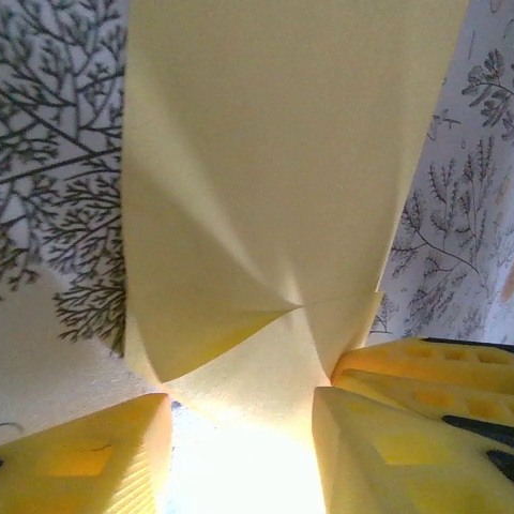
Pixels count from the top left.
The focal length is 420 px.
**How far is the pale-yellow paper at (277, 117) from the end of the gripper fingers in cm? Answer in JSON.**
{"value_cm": 6.6}

